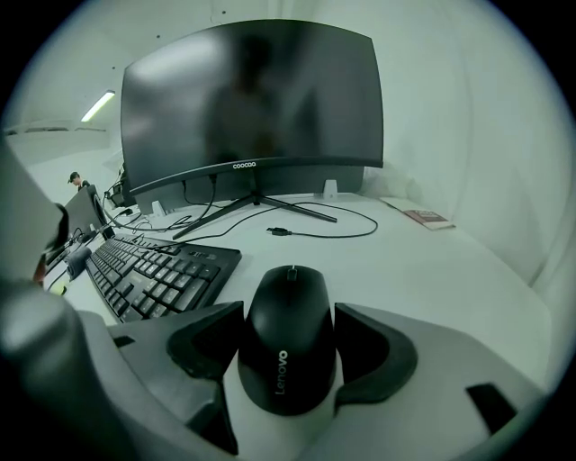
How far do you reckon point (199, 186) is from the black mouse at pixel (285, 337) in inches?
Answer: 17.1
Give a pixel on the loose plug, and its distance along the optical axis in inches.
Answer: (278, 230), 8.9 inches
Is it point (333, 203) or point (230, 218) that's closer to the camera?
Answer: point (230, 218)
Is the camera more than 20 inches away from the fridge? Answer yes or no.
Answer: Not visible
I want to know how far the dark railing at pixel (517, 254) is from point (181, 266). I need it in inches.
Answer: Not in frame
